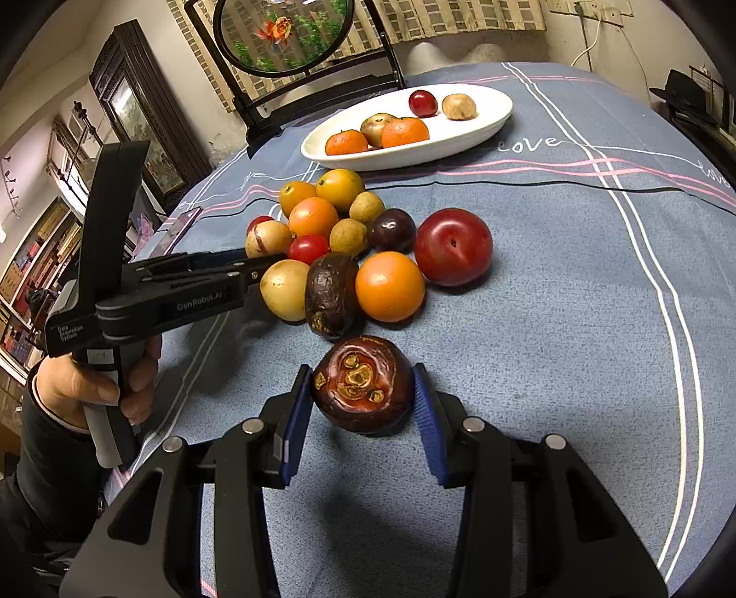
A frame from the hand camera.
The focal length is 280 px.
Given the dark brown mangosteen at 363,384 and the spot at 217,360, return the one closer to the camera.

dark brown mangosteen at 363,384

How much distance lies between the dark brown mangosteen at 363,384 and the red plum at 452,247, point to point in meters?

0.074

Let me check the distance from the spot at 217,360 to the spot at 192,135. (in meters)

1.738

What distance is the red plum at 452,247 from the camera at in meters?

0.127

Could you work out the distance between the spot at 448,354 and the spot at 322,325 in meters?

0.061

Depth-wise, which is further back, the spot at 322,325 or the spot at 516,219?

spot at 516,219

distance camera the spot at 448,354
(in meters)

0.126

